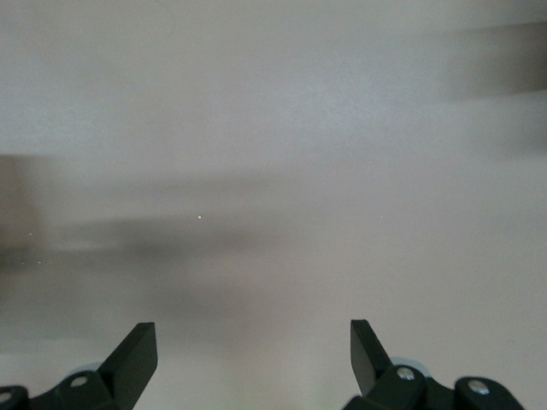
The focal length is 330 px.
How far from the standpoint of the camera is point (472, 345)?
23.91 inches

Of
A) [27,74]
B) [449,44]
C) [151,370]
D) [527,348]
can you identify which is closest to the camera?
[151,370]

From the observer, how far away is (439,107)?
1.719 ft

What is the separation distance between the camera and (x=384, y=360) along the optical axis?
11.4 cm

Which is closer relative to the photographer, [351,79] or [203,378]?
[351,79]

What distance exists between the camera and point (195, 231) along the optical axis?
22.98 inches

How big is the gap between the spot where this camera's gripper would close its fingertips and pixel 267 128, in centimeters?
42.2

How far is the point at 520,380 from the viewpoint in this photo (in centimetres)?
61.8

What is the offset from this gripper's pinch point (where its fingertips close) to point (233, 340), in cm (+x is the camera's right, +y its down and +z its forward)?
(-6.9, 19.5, 46.2)

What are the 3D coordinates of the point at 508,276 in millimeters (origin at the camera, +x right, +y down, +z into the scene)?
(411, 123, 577)

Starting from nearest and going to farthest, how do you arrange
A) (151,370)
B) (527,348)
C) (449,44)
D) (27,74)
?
(151,370) < (449,44) < (27,74) < (527,348)

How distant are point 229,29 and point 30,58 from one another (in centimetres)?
32.9

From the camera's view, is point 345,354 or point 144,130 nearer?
point 144,130

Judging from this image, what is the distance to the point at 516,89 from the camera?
513 millimetres

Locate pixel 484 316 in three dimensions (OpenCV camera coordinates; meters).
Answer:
(0.379, 0.200, 0.595)

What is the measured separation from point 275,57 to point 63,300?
58.6 centimetres

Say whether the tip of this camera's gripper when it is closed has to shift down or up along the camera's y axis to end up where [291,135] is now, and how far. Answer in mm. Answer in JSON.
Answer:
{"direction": "up", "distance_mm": 176}

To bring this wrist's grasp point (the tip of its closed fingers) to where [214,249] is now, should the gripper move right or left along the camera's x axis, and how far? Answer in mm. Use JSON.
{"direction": "left", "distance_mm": 97}

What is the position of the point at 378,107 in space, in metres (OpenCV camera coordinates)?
(0.164, -0.159, 0.528)

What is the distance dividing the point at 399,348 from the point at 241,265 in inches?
13.17

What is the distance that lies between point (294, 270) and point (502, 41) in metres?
0.490

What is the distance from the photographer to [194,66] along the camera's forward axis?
0.526m

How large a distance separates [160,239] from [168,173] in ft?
0.394

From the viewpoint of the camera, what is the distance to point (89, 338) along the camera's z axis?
2.092 ft

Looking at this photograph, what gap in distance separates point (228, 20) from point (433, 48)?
320 millimetres

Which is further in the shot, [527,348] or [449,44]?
[527,348]

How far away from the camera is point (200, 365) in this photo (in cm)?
64.0
